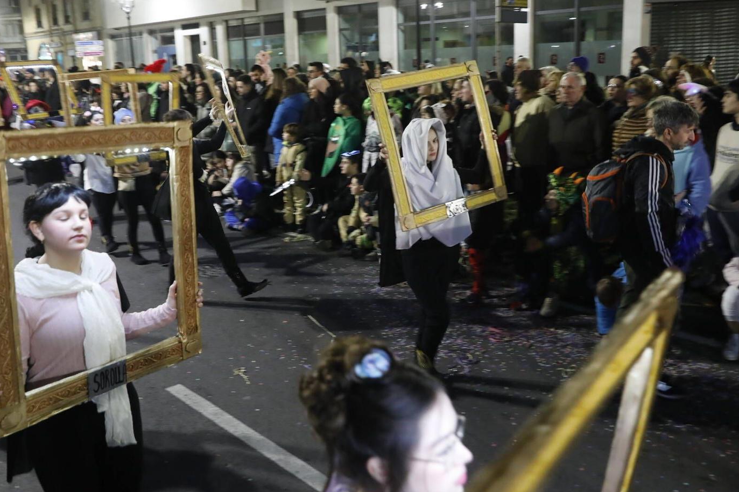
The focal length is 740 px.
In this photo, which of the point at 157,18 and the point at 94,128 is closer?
the point at 94,128

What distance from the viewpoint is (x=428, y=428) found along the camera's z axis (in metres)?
1.64

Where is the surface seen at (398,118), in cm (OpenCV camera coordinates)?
(28, -129, 738)

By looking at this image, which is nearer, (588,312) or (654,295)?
(654,295)

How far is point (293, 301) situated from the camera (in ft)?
24.5

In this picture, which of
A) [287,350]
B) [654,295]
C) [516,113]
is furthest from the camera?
[516,113]

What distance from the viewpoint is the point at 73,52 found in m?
44.8

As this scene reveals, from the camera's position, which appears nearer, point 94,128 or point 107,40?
point 94,128

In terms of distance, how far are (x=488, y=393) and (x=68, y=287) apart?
10.6ft

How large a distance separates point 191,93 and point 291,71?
2.16m

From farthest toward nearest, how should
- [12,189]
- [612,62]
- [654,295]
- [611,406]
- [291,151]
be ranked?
[612,62], [12,189], [291,151], [611,406], [654,295]

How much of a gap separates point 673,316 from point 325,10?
2693 cm

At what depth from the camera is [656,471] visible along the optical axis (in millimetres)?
4241

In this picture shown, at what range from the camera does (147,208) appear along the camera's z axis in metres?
8.81

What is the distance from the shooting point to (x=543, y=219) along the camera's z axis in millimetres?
6695

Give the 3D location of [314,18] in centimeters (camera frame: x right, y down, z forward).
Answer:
(-211, -868, 2776)

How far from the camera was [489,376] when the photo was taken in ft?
18.1

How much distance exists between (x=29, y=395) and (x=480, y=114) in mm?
3636

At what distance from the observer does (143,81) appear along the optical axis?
8.31 meters

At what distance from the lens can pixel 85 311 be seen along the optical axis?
291cm

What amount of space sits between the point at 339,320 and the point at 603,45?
1447 cm

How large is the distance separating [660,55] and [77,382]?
17543 mm

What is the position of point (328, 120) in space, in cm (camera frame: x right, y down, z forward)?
(-54, -163, 951)
